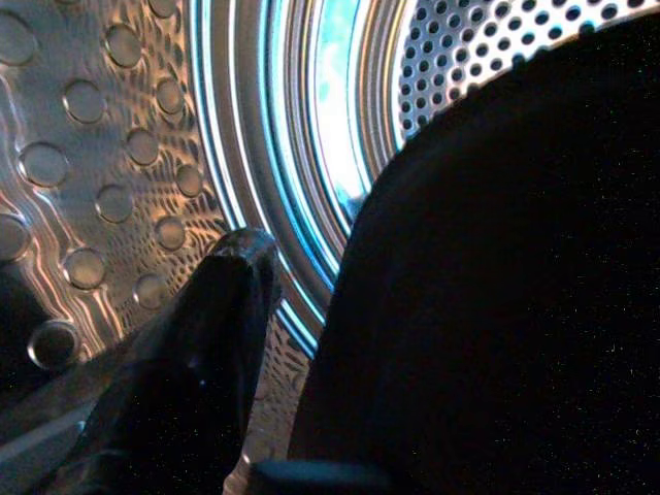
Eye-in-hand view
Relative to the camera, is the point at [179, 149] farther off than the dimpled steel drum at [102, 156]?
yes

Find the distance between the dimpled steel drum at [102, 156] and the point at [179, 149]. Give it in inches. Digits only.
2.9

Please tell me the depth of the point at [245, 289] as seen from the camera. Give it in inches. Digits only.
3.0

